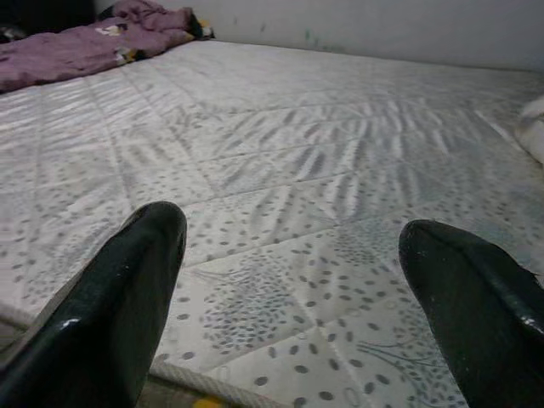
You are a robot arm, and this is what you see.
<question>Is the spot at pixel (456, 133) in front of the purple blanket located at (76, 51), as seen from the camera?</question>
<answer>Yep.</answer>
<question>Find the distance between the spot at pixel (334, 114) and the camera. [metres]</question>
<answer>Roughly 0.696 metres.</answer>
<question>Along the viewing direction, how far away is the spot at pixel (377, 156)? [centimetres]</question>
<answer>Roughly 53.6 centimetres.</answer>
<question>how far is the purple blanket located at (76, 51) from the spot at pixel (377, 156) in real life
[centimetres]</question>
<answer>Roughly 93.2 centimetres.</answer>
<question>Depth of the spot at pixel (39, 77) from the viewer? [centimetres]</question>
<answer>Roughly 79.5 centimetres.</answer>
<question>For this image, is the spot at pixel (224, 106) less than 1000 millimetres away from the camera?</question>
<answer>Yep.</answer>
